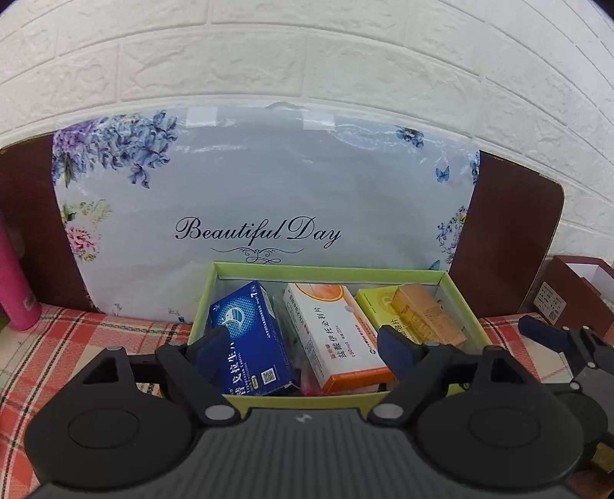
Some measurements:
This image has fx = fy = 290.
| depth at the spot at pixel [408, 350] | 10.6cm |
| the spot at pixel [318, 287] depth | 28.1cm |
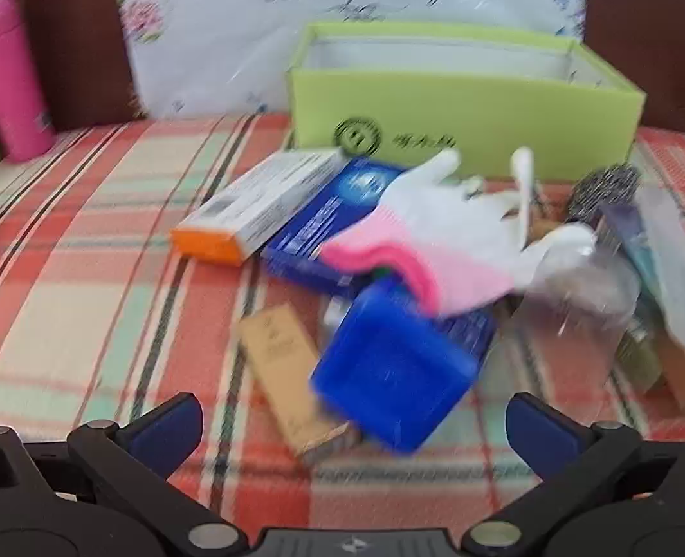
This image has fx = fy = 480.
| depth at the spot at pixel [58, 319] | 26.4cm |
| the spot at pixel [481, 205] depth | 26.7cm |
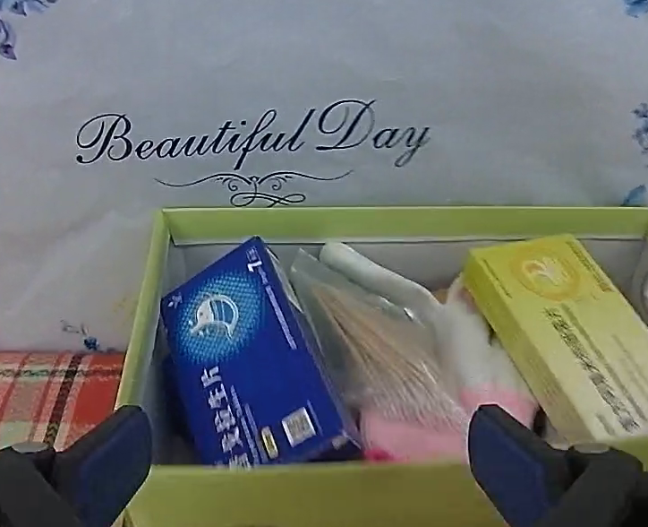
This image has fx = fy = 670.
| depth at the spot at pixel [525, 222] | 34.5cm |
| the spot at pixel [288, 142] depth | 31.7cm |
